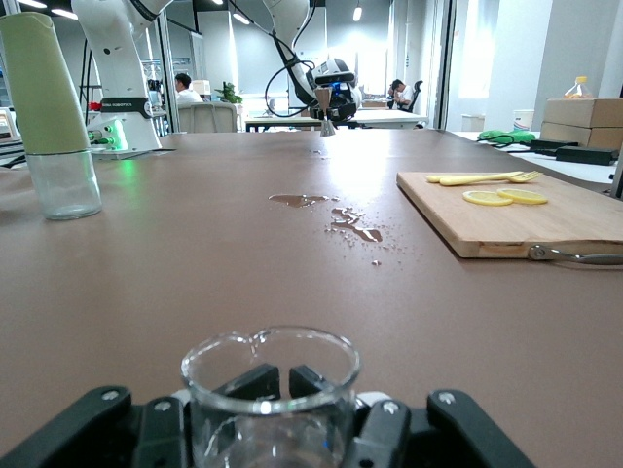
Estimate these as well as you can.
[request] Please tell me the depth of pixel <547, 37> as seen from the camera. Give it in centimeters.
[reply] It's 243.5 cm away.
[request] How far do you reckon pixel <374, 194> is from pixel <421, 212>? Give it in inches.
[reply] Around 4.3 in.
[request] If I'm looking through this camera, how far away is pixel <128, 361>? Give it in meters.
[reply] Maybe 0.216 m.
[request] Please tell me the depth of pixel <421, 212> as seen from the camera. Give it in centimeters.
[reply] Around 48.0 cm.
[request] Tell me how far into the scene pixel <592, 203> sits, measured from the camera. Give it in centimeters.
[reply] Approximately 44.5 cm.
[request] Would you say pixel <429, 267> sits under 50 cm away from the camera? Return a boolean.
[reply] True
